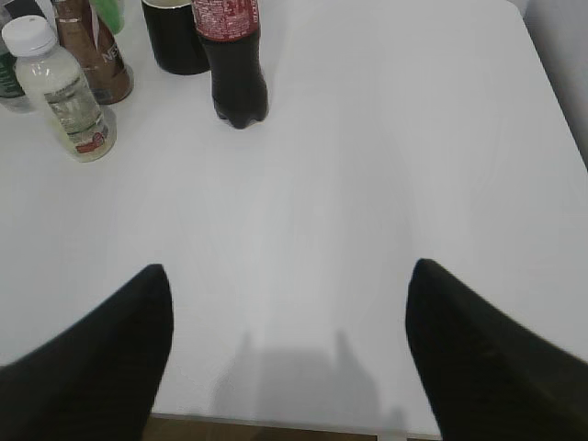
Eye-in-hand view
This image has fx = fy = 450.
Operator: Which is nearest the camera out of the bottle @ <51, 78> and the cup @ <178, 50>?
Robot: The bottle.
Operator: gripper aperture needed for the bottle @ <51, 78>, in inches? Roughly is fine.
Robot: 2 in.
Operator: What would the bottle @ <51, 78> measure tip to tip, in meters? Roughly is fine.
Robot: 0.15 m.
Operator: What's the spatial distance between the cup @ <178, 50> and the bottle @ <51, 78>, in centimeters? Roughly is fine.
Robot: 18 cm.
